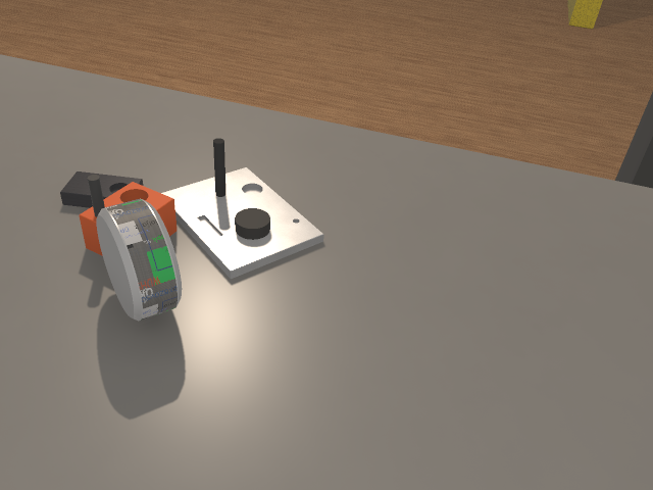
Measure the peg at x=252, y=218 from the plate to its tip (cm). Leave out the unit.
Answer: 1
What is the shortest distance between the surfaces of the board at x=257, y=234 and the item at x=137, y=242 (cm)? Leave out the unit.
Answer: 5
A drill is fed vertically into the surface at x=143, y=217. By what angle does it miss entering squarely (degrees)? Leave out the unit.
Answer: 11
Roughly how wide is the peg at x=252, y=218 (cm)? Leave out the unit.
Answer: 3
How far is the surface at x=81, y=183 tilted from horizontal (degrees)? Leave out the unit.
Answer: 0
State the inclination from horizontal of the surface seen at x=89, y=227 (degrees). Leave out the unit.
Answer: 90
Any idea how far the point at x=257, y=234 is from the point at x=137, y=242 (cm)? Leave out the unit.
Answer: 14
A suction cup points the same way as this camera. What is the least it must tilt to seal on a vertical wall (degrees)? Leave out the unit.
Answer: 38
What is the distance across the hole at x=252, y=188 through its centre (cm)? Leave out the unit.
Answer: 2
